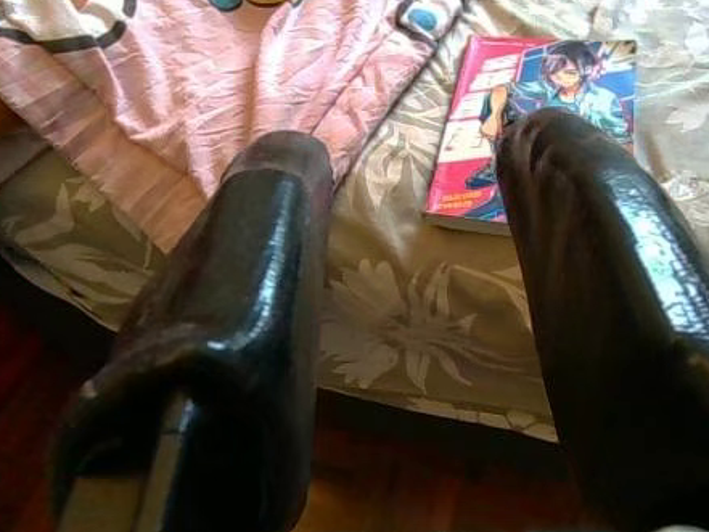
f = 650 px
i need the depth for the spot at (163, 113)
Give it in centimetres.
54
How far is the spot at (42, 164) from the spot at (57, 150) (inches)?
1
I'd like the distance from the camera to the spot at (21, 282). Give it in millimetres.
748
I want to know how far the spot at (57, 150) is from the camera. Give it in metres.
0.55
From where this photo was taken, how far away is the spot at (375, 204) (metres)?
0.51
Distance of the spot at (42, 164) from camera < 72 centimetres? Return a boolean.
true
